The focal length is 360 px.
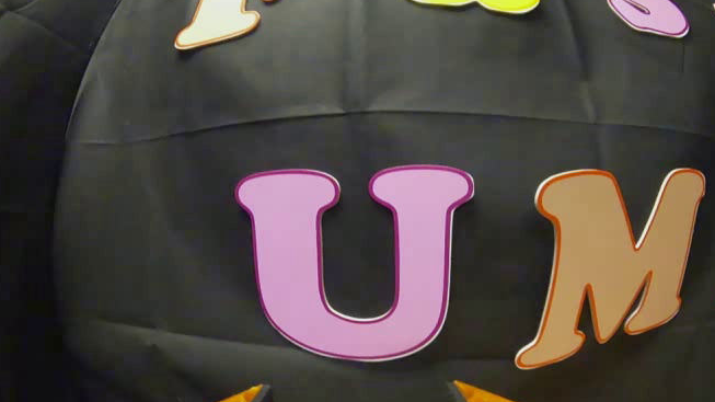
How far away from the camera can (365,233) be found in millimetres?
439

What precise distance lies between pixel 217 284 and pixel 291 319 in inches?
5.00

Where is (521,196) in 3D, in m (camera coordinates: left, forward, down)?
(-0.203, 0.396, -0.009)

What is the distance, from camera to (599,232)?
1.173ft

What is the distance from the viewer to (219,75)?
48.5 cm

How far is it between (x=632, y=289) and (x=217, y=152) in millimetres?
644

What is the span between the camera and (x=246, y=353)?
0.457 metres

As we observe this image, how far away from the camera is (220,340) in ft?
1.518

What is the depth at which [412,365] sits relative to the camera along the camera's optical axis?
423 mm

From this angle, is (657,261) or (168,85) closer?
(657,261)

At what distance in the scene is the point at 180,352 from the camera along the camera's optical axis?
46.5 centimetres

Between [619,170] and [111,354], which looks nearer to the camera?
[619,170]

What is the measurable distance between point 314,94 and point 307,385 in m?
0.477

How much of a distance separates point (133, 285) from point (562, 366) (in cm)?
69.7

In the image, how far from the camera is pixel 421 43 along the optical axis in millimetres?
435

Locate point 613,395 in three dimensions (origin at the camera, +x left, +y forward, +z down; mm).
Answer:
(-427, 363, 355)

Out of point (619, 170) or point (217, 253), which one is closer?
point (619, 170)

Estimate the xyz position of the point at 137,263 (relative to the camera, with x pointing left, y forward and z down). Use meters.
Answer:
(0.366, 0.482, 0.111)

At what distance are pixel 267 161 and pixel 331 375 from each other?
0.358 metres

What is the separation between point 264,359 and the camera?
17.87 inches

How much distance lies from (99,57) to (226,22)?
1.138ft
